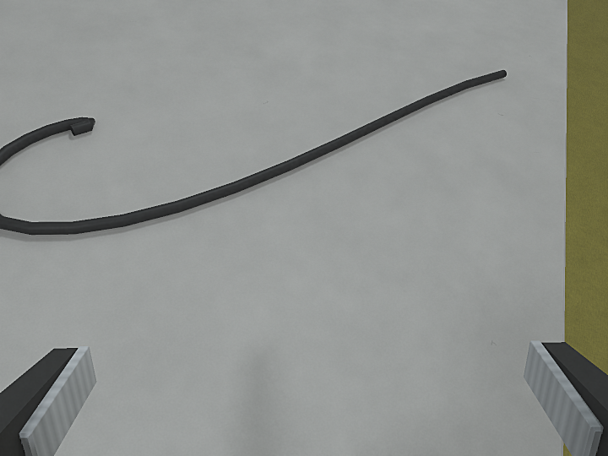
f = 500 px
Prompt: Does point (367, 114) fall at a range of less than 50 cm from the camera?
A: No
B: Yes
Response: B

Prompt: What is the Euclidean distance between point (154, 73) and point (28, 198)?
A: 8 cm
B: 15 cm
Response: B

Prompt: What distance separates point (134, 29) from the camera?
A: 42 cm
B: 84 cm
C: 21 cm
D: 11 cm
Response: A

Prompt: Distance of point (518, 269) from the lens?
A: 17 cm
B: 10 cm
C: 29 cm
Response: C

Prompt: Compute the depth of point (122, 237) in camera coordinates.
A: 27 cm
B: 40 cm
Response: A

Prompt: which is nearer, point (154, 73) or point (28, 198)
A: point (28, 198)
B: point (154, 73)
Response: A

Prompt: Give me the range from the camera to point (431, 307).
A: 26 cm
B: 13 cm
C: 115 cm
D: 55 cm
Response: A

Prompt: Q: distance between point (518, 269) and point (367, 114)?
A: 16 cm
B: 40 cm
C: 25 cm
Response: A

